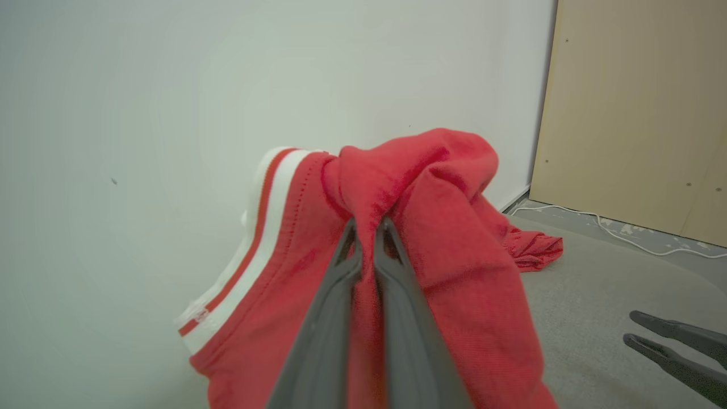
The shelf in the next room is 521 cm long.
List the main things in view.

cloth, gripper jaws, wall, wooden panel, cable

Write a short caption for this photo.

Gripper holding up a garment

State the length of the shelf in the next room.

The shelf in the next room is 521 cm long.

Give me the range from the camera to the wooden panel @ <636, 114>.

84.1 cm

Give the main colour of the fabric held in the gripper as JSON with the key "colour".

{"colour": "red"}

